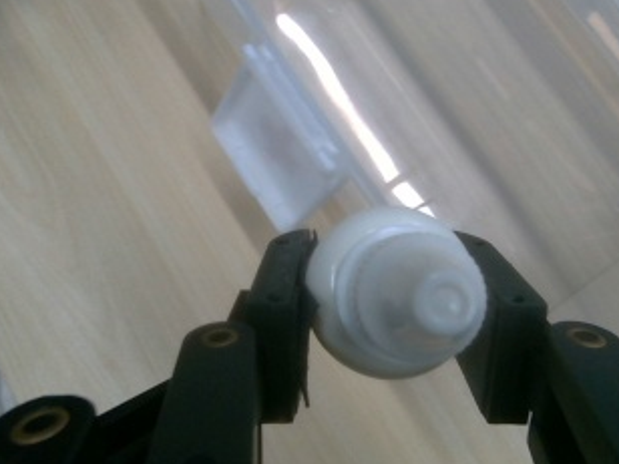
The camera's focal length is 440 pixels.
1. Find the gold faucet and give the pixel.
gold faucet not found
